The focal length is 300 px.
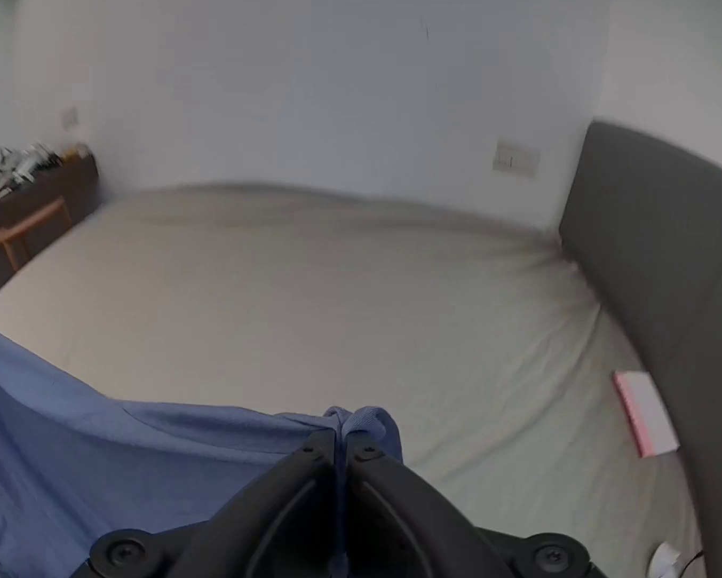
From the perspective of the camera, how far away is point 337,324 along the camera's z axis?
0.586 m

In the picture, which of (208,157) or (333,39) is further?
(208,157)

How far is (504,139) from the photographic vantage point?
3.109 ft

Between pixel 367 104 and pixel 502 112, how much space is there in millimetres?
480

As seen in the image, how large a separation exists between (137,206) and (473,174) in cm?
138.8

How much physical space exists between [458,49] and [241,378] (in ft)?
3.762

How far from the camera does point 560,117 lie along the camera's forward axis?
33.37 inches

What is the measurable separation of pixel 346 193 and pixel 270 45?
0.659 meters

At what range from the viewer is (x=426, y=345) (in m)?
0.559

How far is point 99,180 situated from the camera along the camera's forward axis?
3.939 feet

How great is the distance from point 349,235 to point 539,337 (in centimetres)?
58.2

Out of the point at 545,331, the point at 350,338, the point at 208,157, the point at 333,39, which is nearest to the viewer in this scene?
the point at 350,338

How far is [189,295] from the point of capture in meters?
0.617

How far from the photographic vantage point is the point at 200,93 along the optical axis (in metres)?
0.946

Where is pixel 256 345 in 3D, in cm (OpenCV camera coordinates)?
(-19.0, 10.2, 52.4)

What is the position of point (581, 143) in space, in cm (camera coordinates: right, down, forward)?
(84.4, -56.2, 87.7)

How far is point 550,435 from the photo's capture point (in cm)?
40.6

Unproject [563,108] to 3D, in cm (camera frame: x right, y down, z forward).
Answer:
(74.7, -66.9, 82.4)

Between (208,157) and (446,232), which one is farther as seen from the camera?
(208,157)

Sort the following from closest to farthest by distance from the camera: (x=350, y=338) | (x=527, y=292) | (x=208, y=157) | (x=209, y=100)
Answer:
1. (x=350, y=338)
2. (x=527, y=292)
3. (x=209, y=100)
4. (x=208, y=157)

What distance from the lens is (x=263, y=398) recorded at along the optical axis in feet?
1.433

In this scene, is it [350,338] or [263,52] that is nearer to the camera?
[350,338]

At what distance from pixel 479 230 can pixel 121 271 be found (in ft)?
3.766
